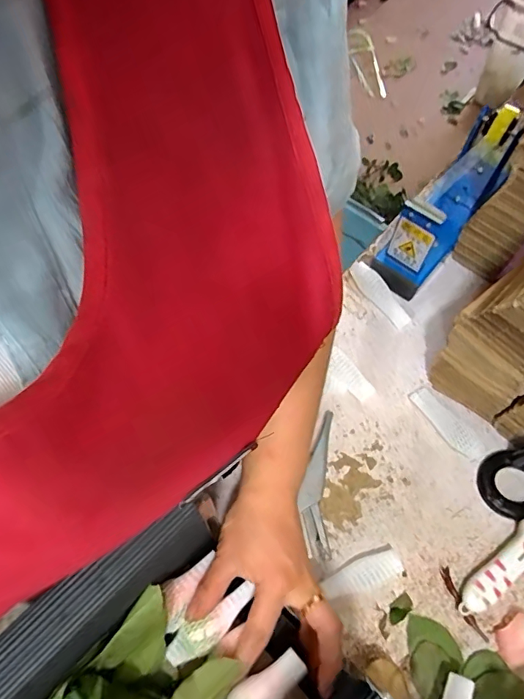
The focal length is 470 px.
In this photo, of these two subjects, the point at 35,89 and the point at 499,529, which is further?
the point at 499,529

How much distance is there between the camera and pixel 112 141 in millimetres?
136

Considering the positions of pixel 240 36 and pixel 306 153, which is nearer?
pixel 240 36

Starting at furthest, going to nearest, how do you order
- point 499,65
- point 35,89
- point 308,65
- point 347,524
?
point 499,65
point 347,524
point 308,65
point 35,89

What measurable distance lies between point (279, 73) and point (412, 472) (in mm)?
404

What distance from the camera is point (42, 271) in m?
0.135

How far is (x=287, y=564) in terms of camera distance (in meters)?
0.331

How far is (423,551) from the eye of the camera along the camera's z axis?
0.444m

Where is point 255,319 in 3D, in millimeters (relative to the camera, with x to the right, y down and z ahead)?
(-3, -11, 184)

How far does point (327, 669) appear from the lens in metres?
0.305

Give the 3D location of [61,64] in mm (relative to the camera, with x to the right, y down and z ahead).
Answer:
(-51, -72, 126)

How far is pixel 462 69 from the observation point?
233.5 cm

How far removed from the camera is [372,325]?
1.840 ft

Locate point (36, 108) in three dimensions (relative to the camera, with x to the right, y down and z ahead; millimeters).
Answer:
(-58, -61, 126)

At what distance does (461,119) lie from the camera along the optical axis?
7.384 ft

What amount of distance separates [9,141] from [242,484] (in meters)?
0.287

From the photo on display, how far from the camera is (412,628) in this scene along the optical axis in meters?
0.416

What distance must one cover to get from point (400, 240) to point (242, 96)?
395 millimetres

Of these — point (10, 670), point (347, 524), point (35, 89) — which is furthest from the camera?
point (347, 524)

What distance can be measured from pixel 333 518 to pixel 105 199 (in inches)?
15.59

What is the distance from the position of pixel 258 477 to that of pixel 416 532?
19.7 centimetres

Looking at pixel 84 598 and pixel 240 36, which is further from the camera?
pixel 84 598

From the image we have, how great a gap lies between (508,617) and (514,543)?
6.6 cm
